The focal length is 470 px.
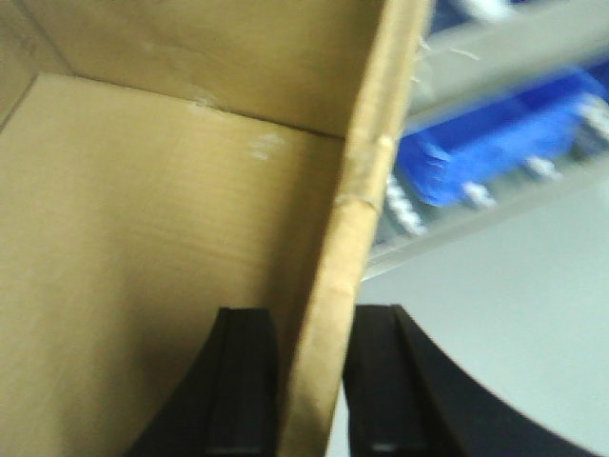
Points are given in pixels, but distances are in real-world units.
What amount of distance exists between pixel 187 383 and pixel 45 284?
261mm

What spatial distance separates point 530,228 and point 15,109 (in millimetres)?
1187

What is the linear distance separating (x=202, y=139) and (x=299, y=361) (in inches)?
9.68

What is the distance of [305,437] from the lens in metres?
0.095

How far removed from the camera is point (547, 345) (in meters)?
1.128

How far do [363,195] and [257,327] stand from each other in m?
0.039

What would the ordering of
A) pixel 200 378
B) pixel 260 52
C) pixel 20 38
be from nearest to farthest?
pixel 200 378 → pixel 260 52 → pixel 20 38

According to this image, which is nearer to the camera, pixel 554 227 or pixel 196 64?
pixel 196 64

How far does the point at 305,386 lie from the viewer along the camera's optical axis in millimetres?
94

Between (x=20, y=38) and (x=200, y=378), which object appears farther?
(x=20, y=38)

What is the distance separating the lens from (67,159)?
1.098ft

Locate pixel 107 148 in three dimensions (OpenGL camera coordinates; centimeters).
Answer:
(-14.0, 4.6, -33.4)

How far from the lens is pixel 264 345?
9.4 cm

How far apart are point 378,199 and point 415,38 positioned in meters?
0.051

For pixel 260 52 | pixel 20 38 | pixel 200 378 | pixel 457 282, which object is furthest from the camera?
pixel 457 282

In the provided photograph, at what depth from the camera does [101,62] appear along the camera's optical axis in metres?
0.337

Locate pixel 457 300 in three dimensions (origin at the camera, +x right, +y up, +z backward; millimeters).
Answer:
(381, -219, -1184)

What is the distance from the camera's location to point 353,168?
0.113 meters

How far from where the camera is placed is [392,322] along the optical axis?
99mm

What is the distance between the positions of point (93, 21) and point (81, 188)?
0.108 m

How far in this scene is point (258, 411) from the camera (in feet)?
0.253

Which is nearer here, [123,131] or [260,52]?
[260,52]

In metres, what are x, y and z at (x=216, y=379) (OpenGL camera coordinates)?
(-0.016, -0.030, -0.084)
